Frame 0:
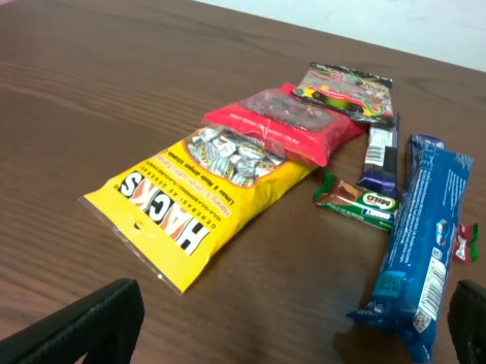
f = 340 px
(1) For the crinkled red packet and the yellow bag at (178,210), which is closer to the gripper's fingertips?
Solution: yellow bag
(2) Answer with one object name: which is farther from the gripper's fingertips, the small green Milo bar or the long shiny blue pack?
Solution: small green Milo bar
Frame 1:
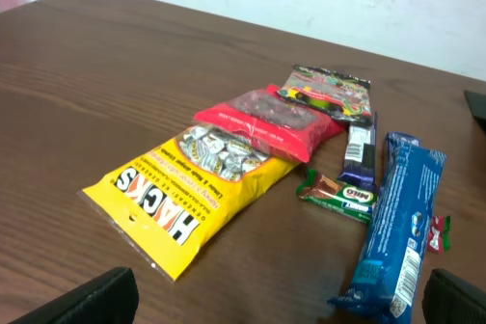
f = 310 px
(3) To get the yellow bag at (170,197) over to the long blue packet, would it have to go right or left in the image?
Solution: right
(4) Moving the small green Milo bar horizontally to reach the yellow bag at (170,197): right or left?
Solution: left
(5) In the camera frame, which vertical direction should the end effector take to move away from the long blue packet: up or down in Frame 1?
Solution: up
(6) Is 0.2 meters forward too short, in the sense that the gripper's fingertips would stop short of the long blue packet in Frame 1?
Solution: No.
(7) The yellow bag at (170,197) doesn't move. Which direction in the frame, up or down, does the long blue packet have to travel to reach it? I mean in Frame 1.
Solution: up
